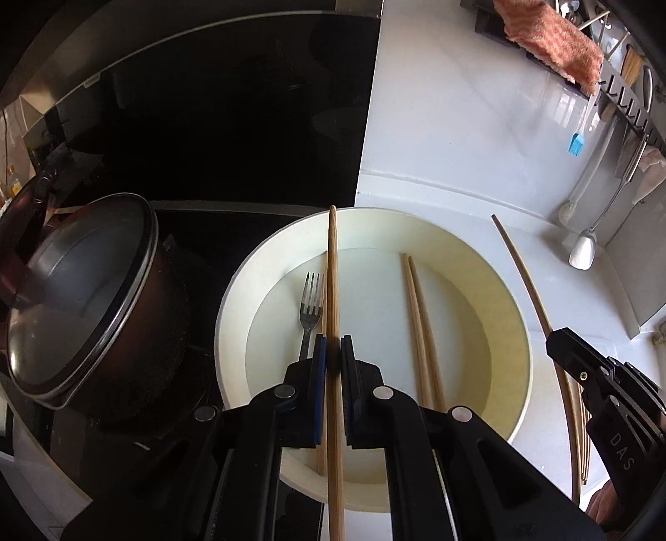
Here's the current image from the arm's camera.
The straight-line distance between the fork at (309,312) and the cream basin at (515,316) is 22 cm.
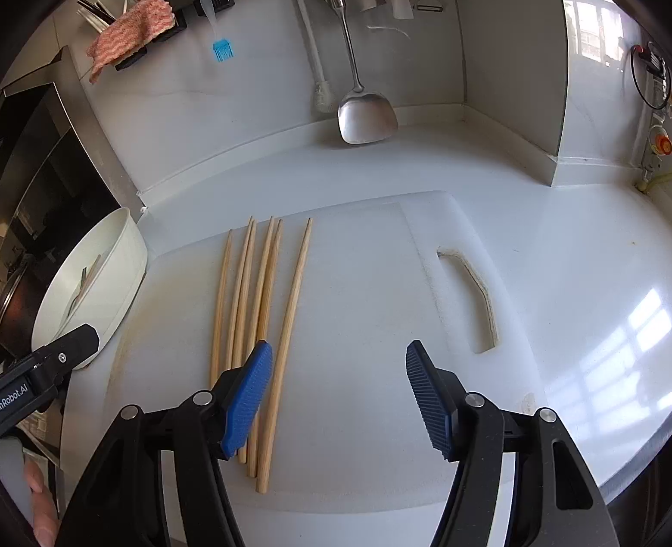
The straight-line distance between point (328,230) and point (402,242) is 7 cm.
